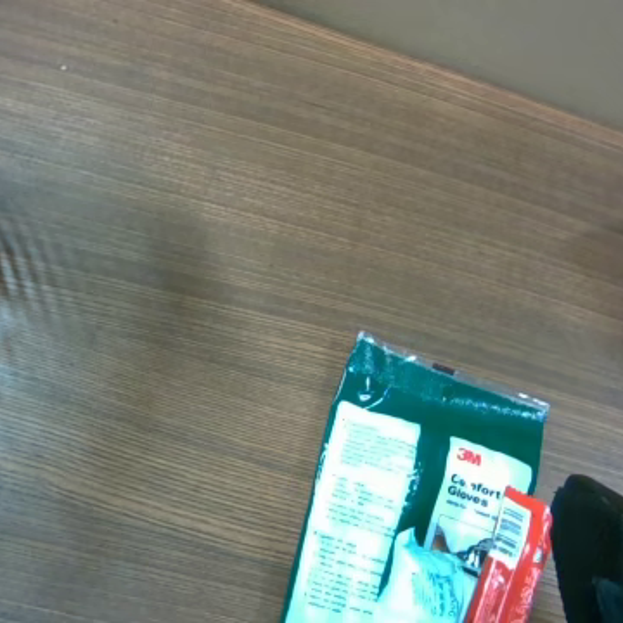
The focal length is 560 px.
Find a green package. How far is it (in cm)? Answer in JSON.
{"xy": [435, 435], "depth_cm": 34.2}
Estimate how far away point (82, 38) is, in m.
0.407
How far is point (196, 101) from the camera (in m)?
0.405
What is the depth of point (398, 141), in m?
0.419
